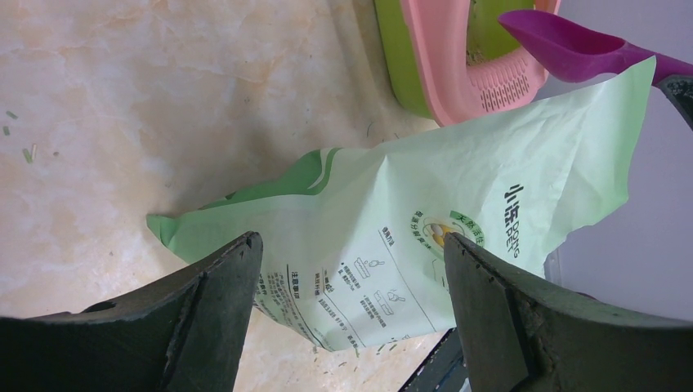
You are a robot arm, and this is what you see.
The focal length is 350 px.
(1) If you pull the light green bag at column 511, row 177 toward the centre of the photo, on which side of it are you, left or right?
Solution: left
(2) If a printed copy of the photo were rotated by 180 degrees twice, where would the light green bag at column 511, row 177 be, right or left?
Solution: right
